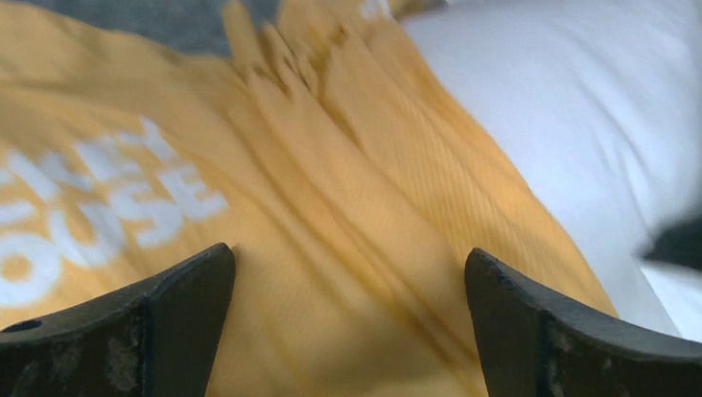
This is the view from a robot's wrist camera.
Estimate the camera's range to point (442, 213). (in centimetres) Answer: Approximately 17.3 centimetres.
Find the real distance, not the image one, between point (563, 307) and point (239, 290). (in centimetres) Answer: Around 10.9 centimetres, point to point.
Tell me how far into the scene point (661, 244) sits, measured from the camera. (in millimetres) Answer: Point (661, 244) sits about 200 millimetres away.
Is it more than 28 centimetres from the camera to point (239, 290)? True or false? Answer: false
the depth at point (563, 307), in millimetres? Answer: Estimated at 88 millimetres.
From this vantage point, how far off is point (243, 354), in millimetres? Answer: Its depth is about 145 millimetres.
